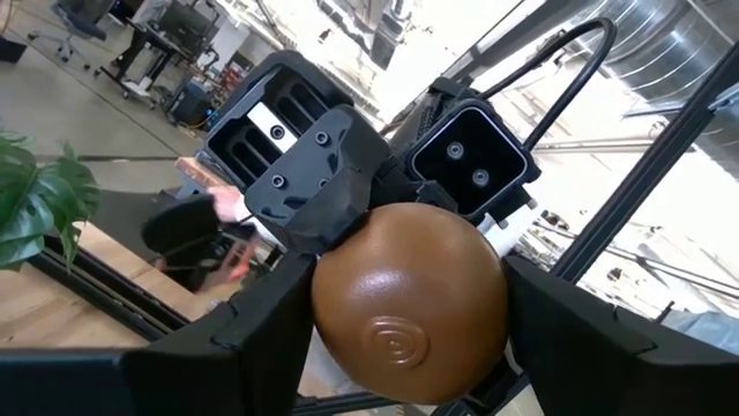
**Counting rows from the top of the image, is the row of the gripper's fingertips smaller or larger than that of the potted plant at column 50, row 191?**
Larger.

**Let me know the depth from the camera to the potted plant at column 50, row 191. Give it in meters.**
0.365 metres.

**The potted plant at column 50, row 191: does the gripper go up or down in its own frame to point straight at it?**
Down.

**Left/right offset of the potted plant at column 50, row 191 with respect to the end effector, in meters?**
0.329 metres to the left.

